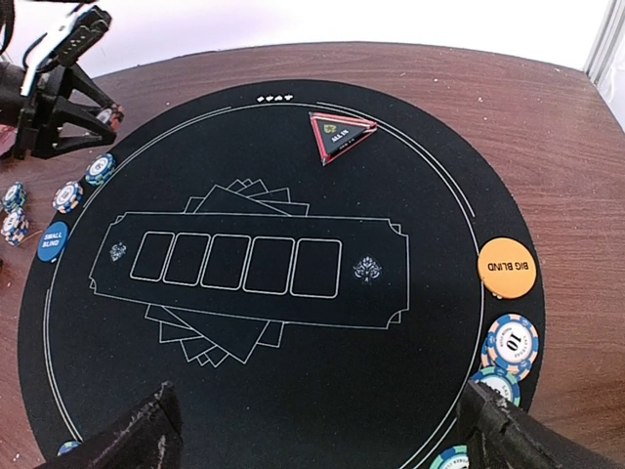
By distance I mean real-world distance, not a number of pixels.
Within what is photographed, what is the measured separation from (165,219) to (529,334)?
30.7cm

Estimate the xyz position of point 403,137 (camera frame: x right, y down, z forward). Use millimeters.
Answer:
(82, -90, 299)

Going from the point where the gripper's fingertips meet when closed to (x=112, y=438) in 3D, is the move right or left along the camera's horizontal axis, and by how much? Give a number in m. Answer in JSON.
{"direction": "left", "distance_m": 0.051}

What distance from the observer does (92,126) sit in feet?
0.82

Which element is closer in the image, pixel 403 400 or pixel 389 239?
pixel 403 400

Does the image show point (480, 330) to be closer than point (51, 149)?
Yes

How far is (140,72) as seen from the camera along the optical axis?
45.7 centimetres

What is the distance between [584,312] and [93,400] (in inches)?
15.29

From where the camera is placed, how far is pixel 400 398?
18.5cm

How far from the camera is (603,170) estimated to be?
26.1 centimetres

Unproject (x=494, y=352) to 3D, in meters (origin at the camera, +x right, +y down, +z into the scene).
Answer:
(0.115, 0.078, 0.185)

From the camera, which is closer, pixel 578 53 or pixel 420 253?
pixel 420 253

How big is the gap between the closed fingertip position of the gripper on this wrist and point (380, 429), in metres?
0.11

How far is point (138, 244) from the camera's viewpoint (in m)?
0.27

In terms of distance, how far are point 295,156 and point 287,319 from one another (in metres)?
0.15

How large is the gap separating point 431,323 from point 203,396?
16.1 centimetres

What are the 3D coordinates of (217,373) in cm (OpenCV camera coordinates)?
(-6.8, 9.6, 20.4)

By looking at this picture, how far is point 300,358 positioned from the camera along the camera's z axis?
0.675ft

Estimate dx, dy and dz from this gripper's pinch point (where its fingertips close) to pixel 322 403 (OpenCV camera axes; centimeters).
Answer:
(0.2, 5.2, 9.7)

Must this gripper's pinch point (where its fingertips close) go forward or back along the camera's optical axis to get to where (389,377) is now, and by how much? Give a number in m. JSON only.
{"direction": "forward", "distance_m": 0.101}

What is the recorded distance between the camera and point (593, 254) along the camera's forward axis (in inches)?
8.54

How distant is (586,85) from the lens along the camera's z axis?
342 mm

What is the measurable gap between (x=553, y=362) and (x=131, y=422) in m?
0.25

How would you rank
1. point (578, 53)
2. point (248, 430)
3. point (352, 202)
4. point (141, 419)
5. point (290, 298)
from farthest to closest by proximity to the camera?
point (578, 53)
point (352, 202)
point (290, 298)
point (248, 430)
point (141, 419)

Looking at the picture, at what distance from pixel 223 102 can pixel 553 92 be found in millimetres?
424

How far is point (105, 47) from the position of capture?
0.47 m

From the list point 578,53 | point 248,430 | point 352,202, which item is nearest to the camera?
point 248,430
